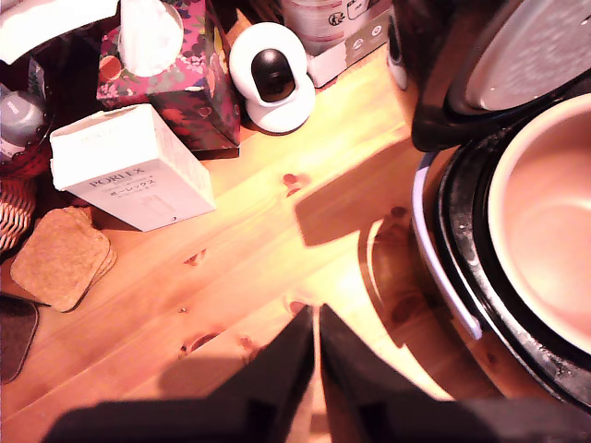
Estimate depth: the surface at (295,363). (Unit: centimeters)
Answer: Depth: 9.3 centimeters.
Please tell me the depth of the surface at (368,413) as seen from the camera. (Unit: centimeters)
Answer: Somewhere near 6.7 centimeters.
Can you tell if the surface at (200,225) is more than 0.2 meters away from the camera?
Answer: yep
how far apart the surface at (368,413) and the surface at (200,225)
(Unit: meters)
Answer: approx 0.391 meters
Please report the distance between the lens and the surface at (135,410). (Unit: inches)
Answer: About 2.3 inches.
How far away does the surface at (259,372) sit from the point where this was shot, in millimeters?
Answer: Around 90 millimeters.
